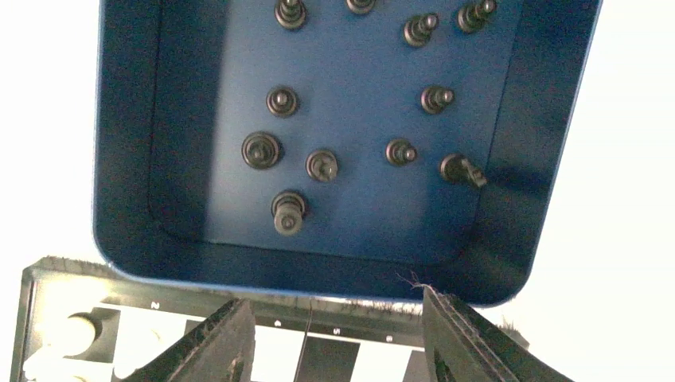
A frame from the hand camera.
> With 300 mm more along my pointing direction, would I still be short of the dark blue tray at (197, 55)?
No
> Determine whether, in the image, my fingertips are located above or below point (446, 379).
Above
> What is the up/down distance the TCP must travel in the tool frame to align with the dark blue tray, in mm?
61 mm up
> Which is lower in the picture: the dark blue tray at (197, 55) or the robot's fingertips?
The robot's fingertips
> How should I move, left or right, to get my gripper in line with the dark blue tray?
Left
